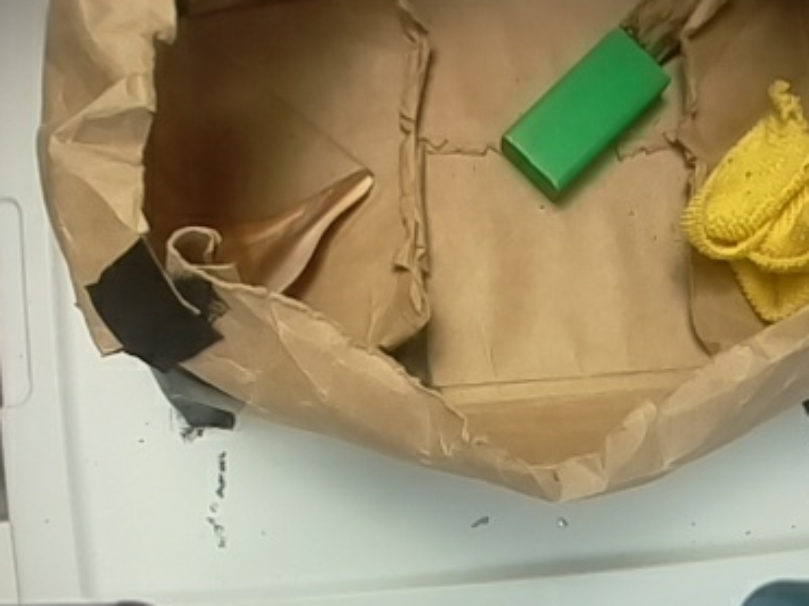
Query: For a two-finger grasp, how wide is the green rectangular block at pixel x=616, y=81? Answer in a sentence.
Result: From the image, the width of the green rectangular block at pixel x=616, y=81 is estimated at 29mm.
